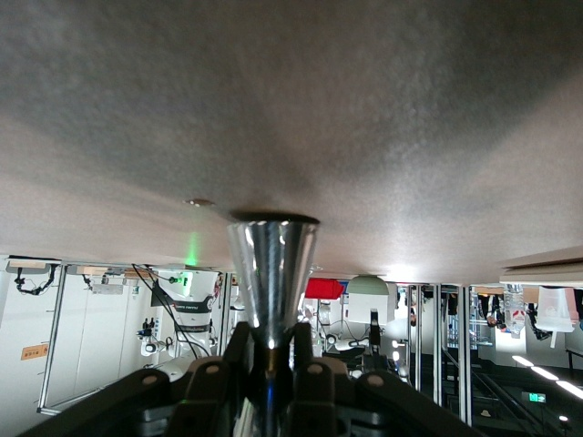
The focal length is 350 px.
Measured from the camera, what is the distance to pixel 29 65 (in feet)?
0.147

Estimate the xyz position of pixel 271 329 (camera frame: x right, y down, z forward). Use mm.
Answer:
(-8, 40, 132)

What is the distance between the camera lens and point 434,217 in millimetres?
127

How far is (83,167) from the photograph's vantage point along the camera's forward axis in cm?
8.9

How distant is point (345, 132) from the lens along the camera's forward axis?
0.060 meters

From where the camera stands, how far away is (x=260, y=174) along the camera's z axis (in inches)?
3.40

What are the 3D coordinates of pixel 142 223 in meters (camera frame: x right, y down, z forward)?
(-0.080, 0.001, 0.185)

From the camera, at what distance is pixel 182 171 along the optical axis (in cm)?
8.7

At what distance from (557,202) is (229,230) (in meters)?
0.108

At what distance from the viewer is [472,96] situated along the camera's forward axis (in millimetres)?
48

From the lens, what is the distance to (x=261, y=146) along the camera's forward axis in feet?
0.223

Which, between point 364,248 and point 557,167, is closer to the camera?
point 557,167

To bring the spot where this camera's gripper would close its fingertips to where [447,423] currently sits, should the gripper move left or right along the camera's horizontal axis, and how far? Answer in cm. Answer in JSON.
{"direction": "right", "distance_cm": 5.0}

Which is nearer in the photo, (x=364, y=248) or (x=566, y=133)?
(x=566, y=133)

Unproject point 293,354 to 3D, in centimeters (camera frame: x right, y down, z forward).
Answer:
(0.0, 5.0, 13.3)

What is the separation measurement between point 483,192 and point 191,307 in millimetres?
1157

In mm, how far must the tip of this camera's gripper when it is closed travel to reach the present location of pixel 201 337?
1086

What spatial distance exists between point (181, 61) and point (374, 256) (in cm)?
28.5

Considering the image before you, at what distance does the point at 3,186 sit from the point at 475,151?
13.7 cm

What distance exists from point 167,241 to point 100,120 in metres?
0.231

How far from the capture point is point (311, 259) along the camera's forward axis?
0.141m

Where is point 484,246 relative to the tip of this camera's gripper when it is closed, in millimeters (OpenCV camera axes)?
(118, -49, 34)

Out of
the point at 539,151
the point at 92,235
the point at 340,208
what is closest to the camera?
the point at 539,151

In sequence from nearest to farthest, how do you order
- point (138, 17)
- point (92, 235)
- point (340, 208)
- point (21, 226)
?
point (138, 17), point (340, 208), point (21, 226), point (92, 235)

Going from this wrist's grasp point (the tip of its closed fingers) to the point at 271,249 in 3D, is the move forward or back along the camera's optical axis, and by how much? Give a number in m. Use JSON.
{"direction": "back", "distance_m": 0.036}

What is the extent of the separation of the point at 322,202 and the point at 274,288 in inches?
1.53
